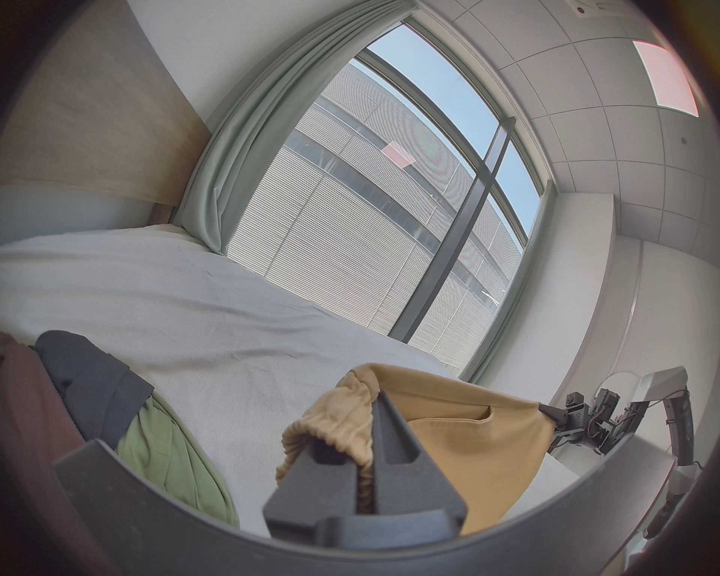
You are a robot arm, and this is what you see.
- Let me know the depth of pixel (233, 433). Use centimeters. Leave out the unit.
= 18.3
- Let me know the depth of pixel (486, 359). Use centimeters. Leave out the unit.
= 166.3
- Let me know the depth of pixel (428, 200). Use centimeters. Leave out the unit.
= 133.2
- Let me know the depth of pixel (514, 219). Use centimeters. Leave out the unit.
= 162.5
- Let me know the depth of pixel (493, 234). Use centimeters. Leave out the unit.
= 158.2
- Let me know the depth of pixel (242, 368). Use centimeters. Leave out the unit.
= 30.0
